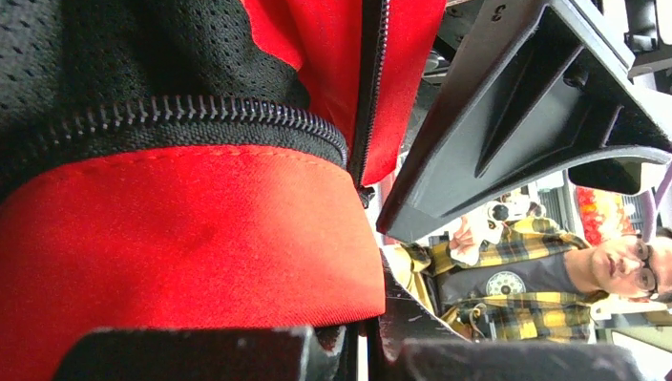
**Question:** How far off is the point at (138, 313) from whoever took this picture? (Unit: cm) Number only.
**Answer:** 6.9

**Question:** At what distance from the camera does the point at (249, 320) appear? (Unit: cm) Number only.
**Answer:** 7.1

**Question:** Estimate depth: the point at (89, 319). (Unit: cm) Number only.
**Answer:** 7.0

**Question:** Tell me how far into the scene the point at (127, 132) sits, measured from the camera. (Unit: cm) Number only.
**Answer:** 8.0

**Question:** Next, the distance between the point at (249, 320) and the point at (89, 319). (Unit: cm) Number only.
**Answer:** 2.6

